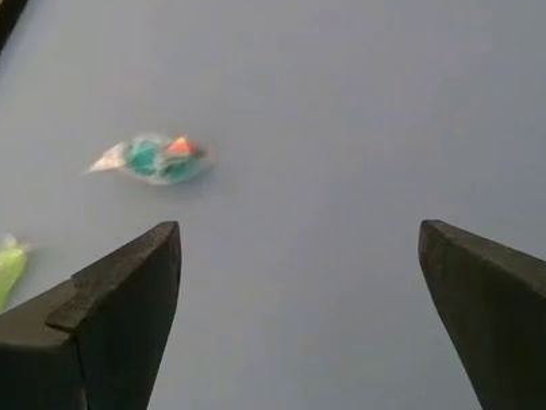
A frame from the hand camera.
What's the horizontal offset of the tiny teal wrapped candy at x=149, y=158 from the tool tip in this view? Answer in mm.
68 millimetres to the left to line up with the tiny teal wrapped candy at x=149, y=158.

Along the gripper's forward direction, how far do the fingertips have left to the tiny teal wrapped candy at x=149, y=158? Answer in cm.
Something like 12.3 centimetres.

